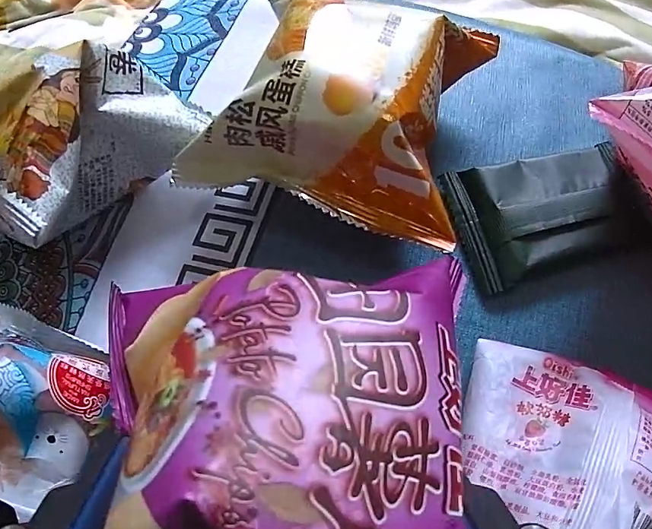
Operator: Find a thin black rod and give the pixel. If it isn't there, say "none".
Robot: none
Operator: how about the blue patterned cloth at (535, 299), is it farther than 35 centimetres from the camera
Return a boolean. If it isn't there, say "none".
Robot: False
Operator: Can the camera see the dark green packet right now? Return a boolean.
Robot: True
Operator: Between the purple potato-chip bag at (291, 458) and point (225, 483), what's the distance, in cm? Say it as you would aloud. If it isn't there, say "none".
Robot: One centimetre.
Operator: Is the silver bag at (40, 139) less than 30 centimetres from the camera? Return a boolean. If it isn't there, say "none".
Robot: True
Operator: Measure point (523, 301) to point (5, 410), straight line. In cm, please. Say it as you would aloud.
Robot: Seventeen centimetres.
